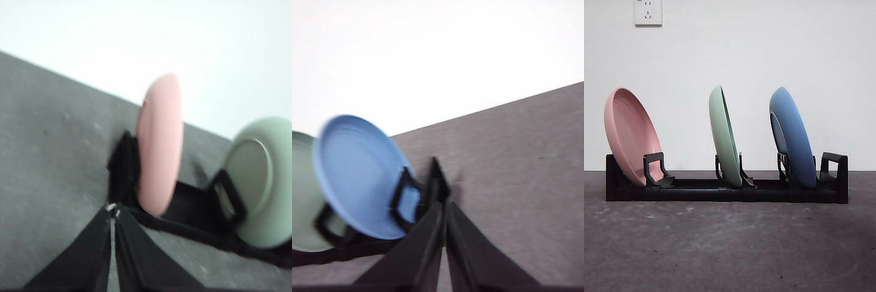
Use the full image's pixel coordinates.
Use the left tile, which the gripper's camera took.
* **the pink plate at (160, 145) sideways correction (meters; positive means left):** -0.054
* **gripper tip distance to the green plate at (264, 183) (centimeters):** 31.5
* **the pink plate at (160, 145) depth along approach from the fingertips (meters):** 0.195
